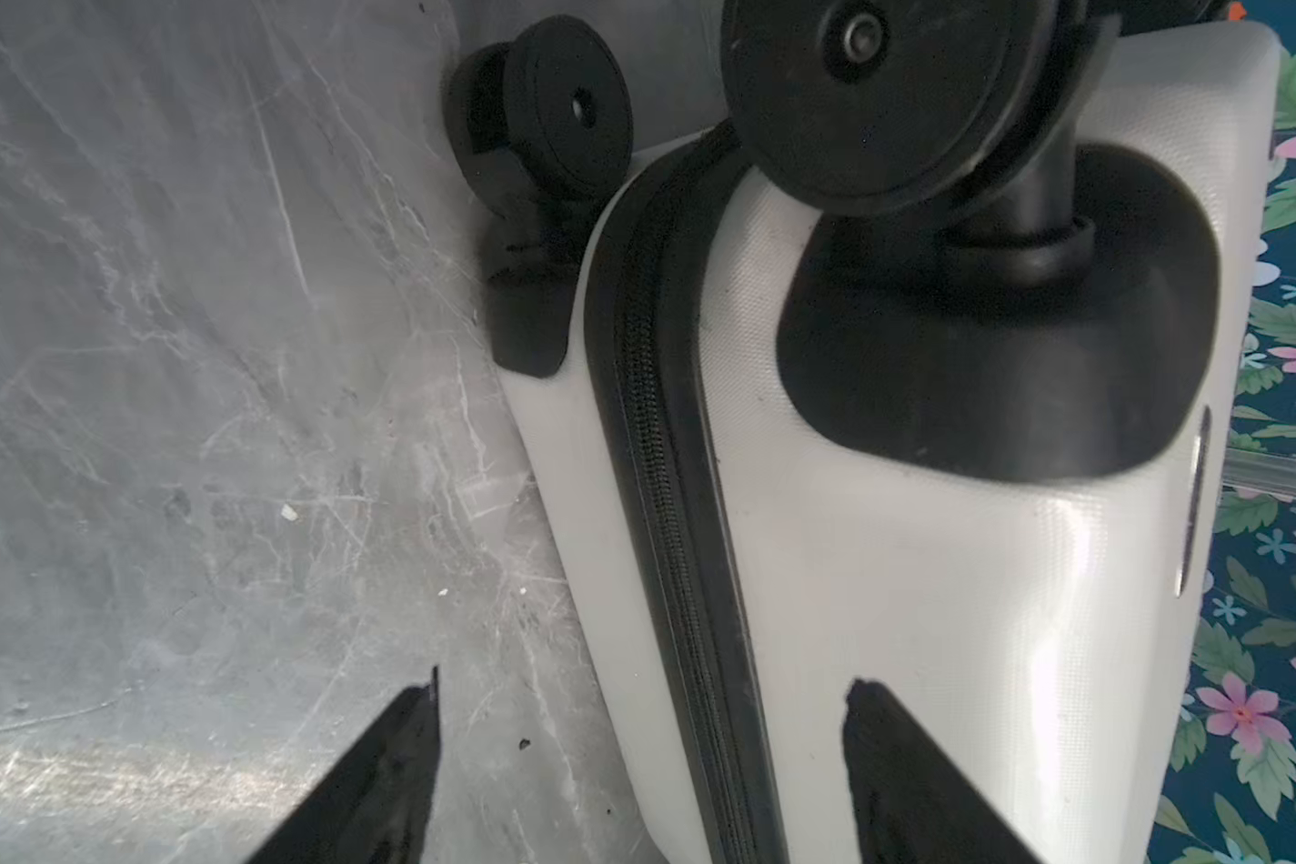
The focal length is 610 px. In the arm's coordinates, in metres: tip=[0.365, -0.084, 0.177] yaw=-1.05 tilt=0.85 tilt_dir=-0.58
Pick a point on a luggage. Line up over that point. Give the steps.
Luggage: pixel (863, 352)
Where the gripper would land: (302, 491)
Error right in the image ≈ 0.058 m
Error up in the image ≈ 0.051 m
Image right, in the arm's axes = (cos(yaw), sin(yaw)) = (cos(-1.05), sin(-1.05)) = (0.498, -0.867)
Image up, in the arm's axes = (-sin(yaw), cos(yaw)) = (0.867, 0.498)
Move = error right · image right + error up · image up = 0.058 · (0.498, -0.867) + 0.051 · (0.867, 0.498) = (0.073, -0.025) m
New position = tip + move = (0.365, -0.084) + (0.073, -0.025) = (0.438, -0.109) m
Length of the move = √(0.073² + (-0.025)²) = 0.077 m
Lined up already (within 0.02 m)? 0.077 ≥ 0.02, so no
